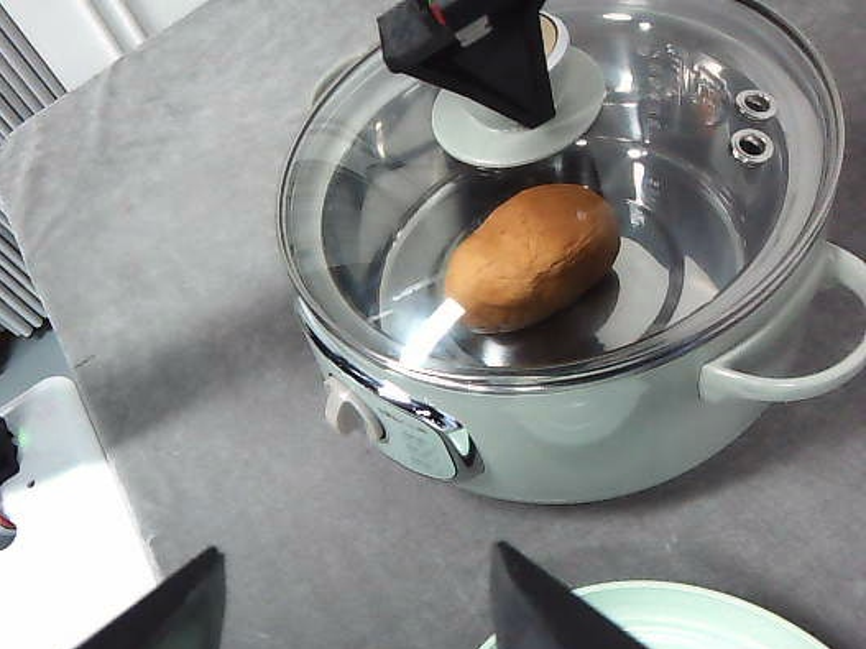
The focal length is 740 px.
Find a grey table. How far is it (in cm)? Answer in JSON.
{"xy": [193, 294], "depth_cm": 55.3}
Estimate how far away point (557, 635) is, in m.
0.093
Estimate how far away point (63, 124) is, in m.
0.716
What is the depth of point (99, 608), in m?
0.448
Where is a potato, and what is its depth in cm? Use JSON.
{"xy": [533, 253], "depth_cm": 35.3}
